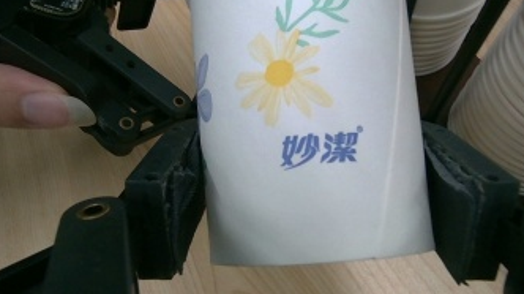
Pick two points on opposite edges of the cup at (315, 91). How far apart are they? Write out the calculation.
Actual size ≈ 5.1 cm
Edges: (198, 104), (413, 81)
Size in pixels = √((413 - 198)² + (104 - 81)²) = 216 px
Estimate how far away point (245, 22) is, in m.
0.08
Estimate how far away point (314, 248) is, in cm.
7.0
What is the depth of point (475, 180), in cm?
6.8
